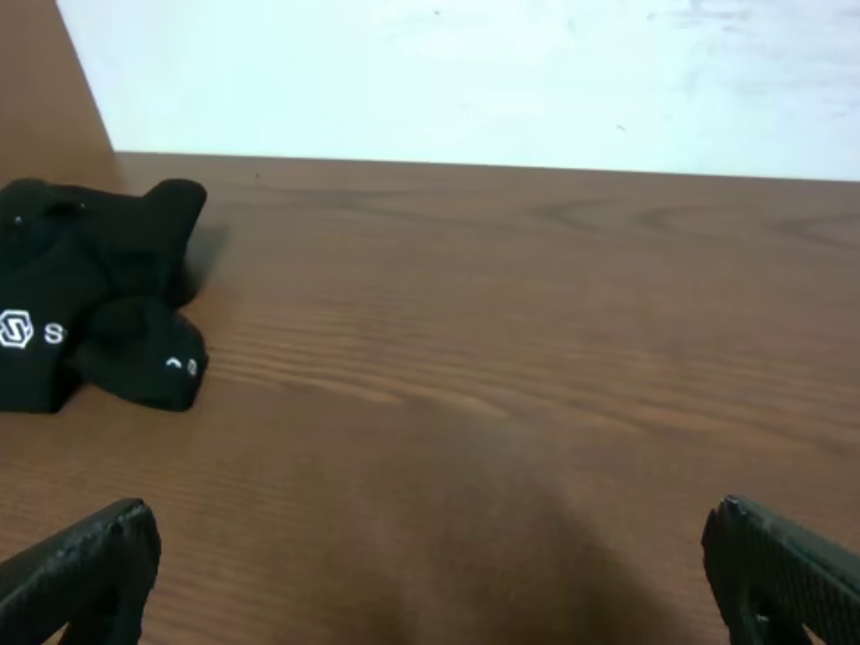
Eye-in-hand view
What forward advance puts the fingertips level with the dark cloth at pixel <18, 305>, in millimetres? Number only. 241
Does the dark cloth at pixel <18, 305> appear on the left or right relative to the tool tip? left
